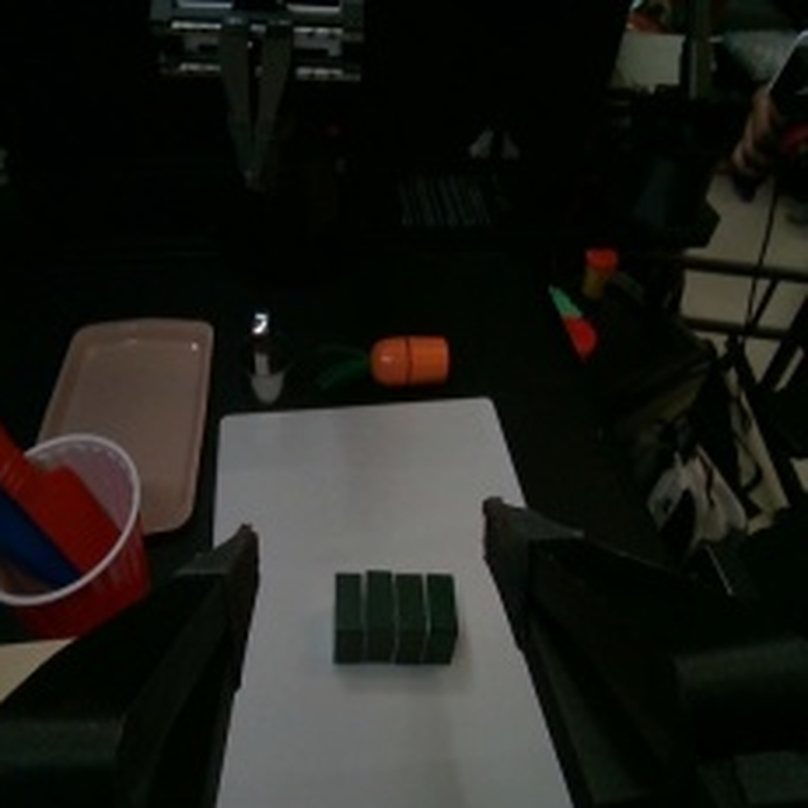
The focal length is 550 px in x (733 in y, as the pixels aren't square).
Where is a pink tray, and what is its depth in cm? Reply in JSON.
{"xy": [141, 386], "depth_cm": 53.6}
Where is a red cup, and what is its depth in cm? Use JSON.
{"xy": [120, 578], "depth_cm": 32.3}
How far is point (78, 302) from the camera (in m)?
0.598
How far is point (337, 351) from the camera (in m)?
0.539
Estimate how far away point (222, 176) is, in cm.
75.6
